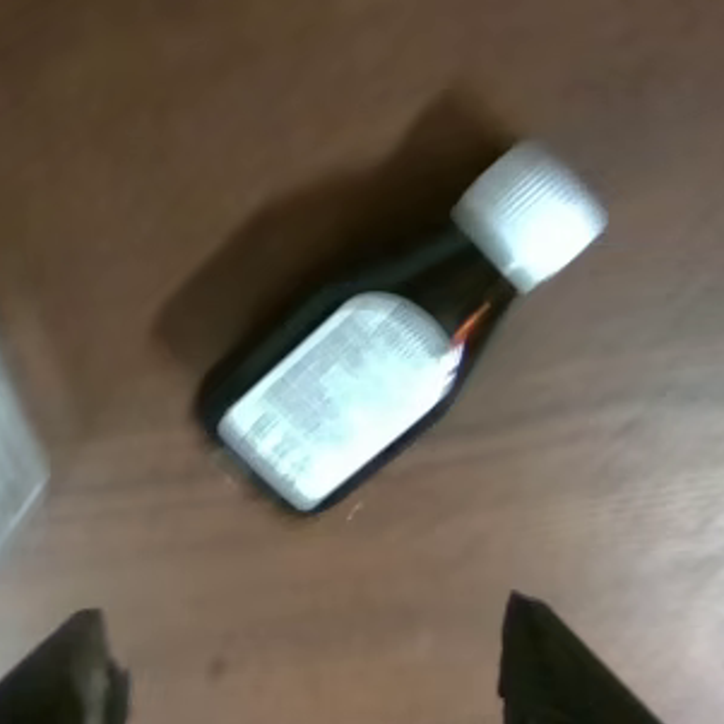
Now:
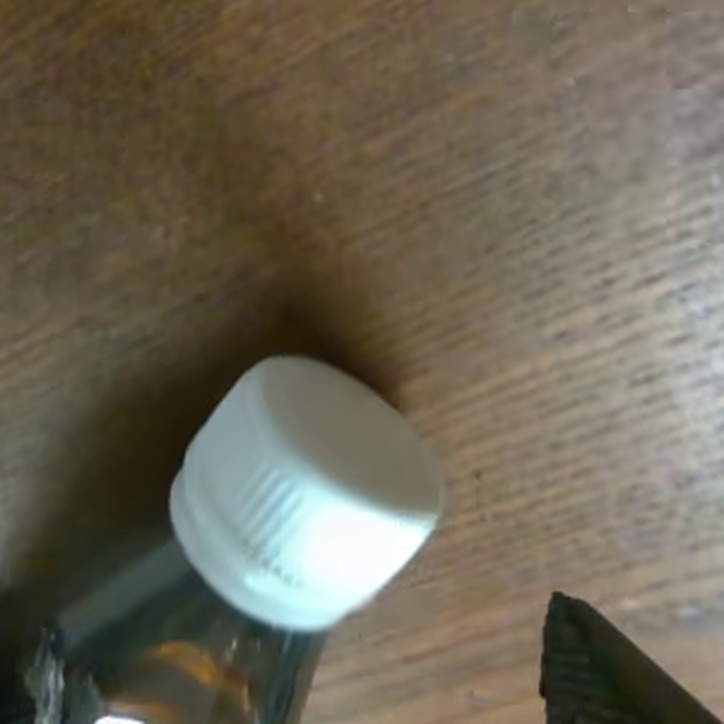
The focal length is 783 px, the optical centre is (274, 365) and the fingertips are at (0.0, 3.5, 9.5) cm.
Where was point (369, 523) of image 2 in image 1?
[568, 215]
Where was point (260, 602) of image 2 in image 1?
[502, 256]
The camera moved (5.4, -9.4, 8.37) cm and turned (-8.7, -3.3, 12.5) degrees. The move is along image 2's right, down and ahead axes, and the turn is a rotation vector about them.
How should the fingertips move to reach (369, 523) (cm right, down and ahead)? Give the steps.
Match in image 1: (568, 215)
Lens distortion: small
Corrected for the turn = (568, 215) rotated by (8.7, 3.3, -12.5) degrees = (580, 12)
Parallax in y = 12 − 523 = -511 px
Pixels from centre = 12 − 365 = -353 px
Depth = (focal length × move down − pixels from centre × move ahead) ÷ parallax = (783 × (-9.4) − (-353) × 8.37) ÷ (-511) = (-7360.2 − (-2954.61)) ÷ (-511) = -4405.59 ÷ (-511) = 8.6 cm
Right of the camera = (x − centre x) × depth ÷ focal length = (369 − 274) × 8.6 ÷ 783 = 1.0 cm
Down from the camera = (y − centre y) × depth ÷ focal length = (523 − 365) × 8.6 ÷ 783 = 1.7 cm
From the fingertips = (right, down, depth) − fingertips = (1.0, 1.7, 8.6) − (0.0, 3.5, 9.5) = (1.0, -1.8, -0.9) cm
If I closed now, would that point be between the fingertips? no
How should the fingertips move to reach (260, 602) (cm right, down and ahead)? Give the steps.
Match in image 1: (502, 256)
Lens distortion: small
Corrected for the turn = (502, 256) rotated by (8.7, 3.3, -12.5) degrees = (517, 73)
Parallax in y = 73 − 602 = -529 px
Pixels from centre = 73 − 365 = -292 px
Depth = (focal length × move down − pixels from centre × move ahead) ÷ parallax = (783 × (-9.4) − (-292) × 8.37) ÷ (-529) = (-7360.2 − (-2444.04)) ÷ (-529) = -4916.16 ÷ (-529) = 9.3 cm
Right of the camera = (x − centre x) × depth ÷ focal length = (260 − 274) × 9.3 ÷ 783 = -0.2 cm
Down from the camera = (y − centre y) × depth ÷ focal length = (602 − 365) × 9.3 ÷ 783 = 2.8 cm
From the fingertips = (right, down, depth) − fingertips = (-0.2, 2.8, 9.3) − (0.0, 3.5, 9.5) = (-0.2, -0.7, -0.2) cm
If I closed now, would that point be between the fingertips? yes
